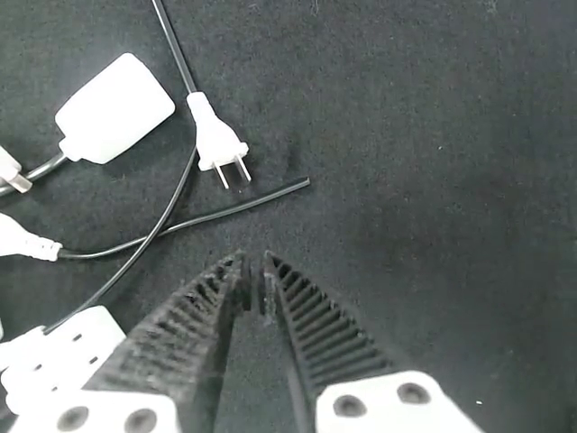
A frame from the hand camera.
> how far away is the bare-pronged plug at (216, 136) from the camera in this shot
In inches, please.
Approximately 7.9 in
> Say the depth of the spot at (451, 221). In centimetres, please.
Approximately 21.1 cm
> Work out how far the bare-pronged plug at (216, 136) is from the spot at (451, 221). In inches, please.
Approximately 5.0 in
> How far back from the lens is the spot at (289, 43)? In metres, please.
Approximately 0.220 m
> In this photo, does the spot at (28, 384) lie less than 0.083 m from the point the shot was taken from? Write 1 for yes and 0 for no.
0
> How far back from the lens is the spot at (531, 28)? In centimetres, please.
Approximately 22.6 cm
